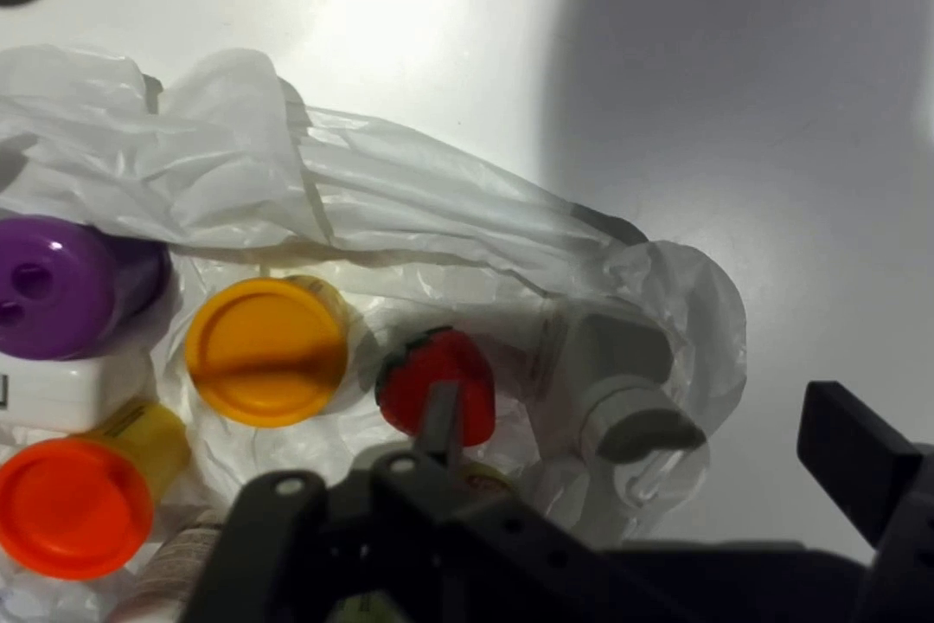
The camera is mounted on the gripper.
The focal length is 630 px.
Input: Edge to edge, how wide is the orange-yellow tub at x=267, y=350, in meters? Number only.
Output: 0.052
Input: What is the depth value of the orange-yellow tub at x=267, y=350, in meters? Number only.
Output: 0.212
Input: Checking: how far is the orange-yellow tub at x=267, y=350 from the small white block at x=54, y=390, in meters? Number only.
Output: 0.073
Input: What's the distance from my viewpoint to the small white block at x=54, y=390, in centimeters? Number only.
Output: 21.3
